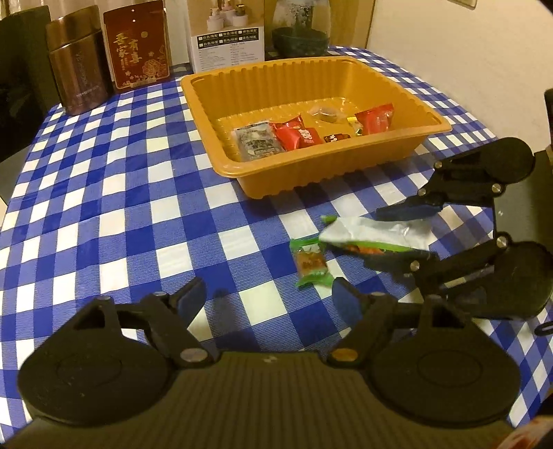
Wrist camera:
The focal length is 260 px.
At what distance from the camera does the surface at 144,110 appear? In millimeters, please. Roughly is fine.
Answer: Approximately 345 millimetres.
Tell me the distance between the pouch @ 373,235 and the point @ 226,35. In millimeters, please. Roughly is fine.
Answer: Approximately 404 millimetres.
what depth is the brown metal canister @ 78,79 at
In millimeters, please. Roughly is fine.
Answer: Approximately 302 millimetres.
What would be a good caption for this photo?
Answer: Black robot grippers work over small packets on a checked tablecloth, beside a yellow bin.
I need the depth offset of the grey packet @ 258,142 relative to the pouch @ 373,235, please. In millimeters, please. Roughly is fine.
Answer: Approximately 65 millimetres.
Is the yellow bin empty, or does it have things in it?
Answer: It has several small packets in it, with plenty of room left.
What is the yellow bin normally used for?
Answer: Holding or storing small items
